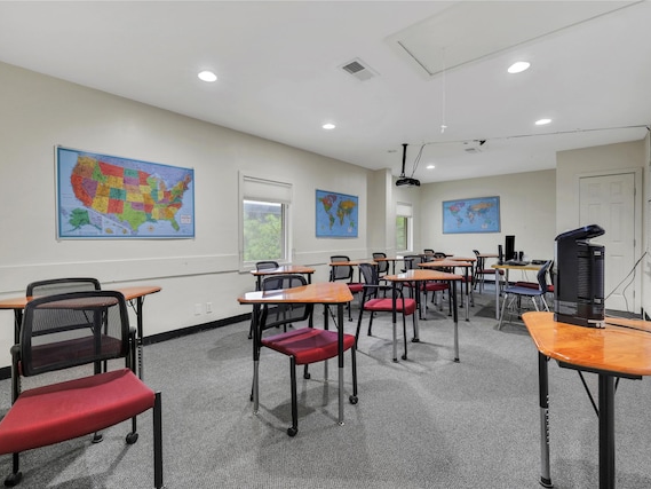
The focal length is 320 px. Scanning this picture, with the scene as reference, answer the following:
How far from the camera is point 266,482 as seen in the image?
162 centimetres

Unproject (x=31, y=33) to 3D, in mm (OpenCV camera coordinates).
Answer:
(-2341, -1672, 2442)

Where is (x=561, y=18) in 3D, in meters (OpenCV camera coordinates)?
(1.74, -1.67, 2.40)

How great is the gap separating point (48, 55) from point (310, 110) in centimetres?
263

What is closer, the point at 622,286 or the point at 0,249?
the point at 0,249

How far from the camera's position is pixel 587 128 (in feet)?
16.0

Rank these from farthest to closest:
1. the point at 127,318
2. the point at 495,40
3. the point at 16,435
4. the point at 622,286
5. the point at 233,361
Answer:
the point at 622,286 → the point at 233,361 → the point at 495,40 → the point at 127,318 → the point at 16,435

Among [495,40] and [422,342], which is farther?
[422,342]

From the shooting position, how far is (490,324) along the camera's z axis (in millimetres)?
4546

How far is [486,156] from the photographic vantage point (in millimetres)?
6541

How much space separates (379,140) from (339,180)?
4.94 feet

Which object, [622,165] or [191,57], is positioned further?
[622,165]

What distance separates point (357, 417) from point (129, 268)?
2966mm

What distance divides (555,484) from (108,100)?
4901 mm

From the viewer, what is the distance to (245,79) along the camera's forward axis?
324 centimetres

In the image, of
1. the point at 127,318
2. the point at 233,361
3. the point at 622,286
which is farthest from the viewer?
the point at 622,286

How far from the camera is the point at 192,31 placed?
98.1 inches

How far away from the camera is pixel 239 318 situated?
471cm

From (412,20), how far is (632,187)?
5457mm

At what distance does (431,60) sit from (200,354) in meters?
3.73

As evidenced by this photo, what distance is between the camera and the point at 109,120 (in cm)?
345

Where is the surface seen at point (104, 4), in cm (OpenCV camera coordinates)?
(-155, -169, 217)

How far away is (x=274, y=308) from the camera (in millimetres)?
2256
